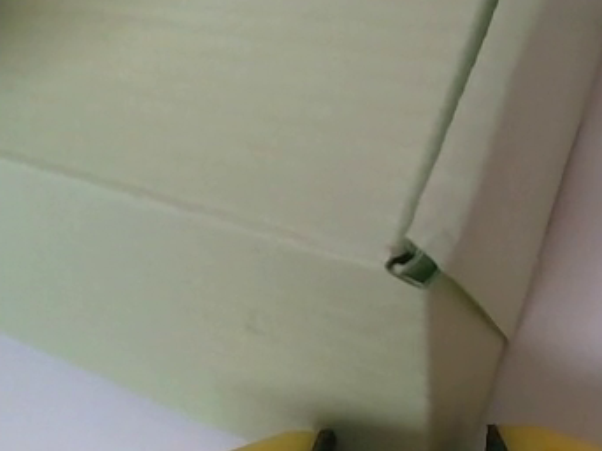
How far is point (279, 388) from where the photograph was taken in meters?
0.095

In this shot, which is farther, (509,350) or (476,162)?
(509,350)

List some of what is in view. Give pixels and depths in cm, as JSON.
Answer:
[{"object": "box", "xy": [237, 11], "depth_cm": 9.2}]

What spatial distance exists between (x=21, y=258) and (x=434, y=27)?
0.075 metres

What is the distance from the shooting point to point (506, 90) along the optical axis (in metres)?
0.073

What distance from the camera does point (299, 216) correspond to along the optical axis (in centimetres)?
7.5

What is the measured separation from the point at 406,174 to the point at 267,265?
0.74 inches

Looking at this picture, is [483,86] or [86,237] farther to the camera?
[86,237]

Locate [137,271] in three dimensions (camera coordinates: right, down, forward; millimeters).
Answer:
(-21, 6, 96)

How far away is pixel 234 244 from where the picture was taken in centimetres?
8.0

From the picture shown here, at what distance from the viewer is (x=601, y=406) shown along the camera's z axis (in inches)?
3.60

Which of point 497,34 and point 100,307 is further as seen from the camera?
point 100,307

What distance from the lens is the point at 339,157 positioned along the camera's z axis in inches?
2.98

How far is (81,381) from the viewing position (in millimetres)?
133

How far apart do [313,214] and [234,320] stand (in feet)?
0.073

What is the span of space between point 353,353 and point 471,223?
21 mm

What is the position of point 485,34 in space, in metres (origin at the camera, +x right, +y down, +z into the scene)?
(0.020, -0.021, 0.074)

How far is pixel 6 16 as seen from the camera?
0.366ft
